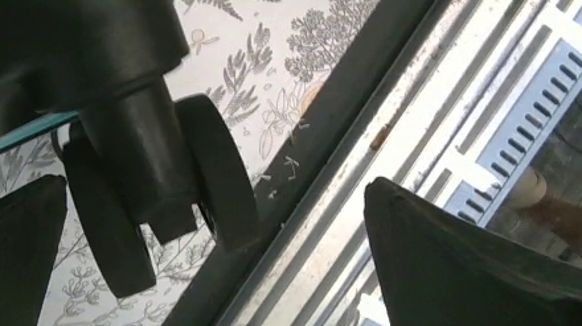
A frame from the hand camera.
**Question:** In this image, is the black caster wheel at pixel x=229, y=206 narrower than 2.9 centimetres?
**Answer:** yes

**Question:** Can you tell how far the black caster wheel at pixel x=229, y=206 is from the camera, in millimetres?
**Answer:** 152 millimetres

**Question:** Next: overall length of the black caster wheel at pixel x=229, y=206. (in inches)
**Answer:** 1.9 inches

